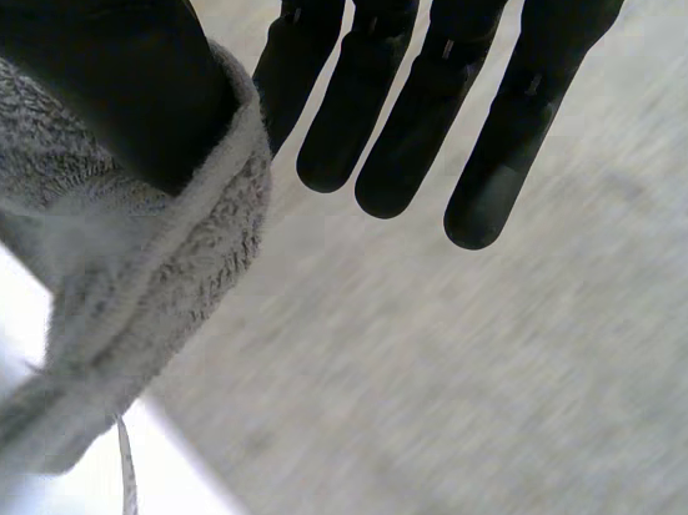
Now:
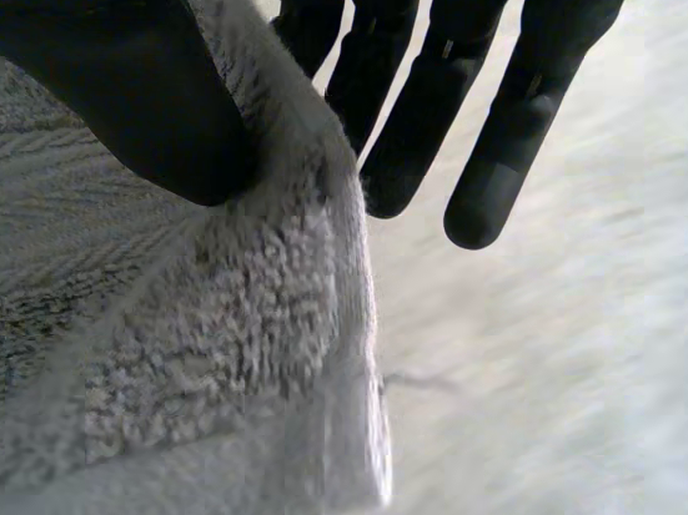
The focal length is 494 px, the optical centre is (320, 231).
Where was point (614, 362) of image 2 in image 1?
out of view
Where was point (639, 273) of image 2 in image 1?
out of view
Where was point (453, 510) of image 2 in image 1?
out of view
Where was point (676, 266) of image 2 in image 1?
out of view
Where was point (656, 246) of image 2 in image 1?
out of view
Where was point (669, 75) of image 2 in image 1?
out of view
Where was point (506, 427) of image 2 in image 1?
out of view
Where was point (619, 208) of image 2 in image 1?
out of view
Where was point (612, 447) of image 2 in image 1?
out of view
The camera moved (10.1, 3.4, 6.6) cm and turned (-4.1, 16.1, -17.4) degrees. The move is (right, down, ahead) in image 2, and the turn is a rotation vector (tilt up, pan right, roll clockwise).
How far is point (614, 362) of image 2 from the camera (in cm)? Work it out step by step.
Same point in image 1: out of view, so can't triangulate
Depth ≈ 32.2 cm
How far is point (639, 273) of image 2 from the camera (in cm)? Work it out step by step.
Same point in image 1: out of view, so can't triangulate
Depth ≈ 33.0 cm
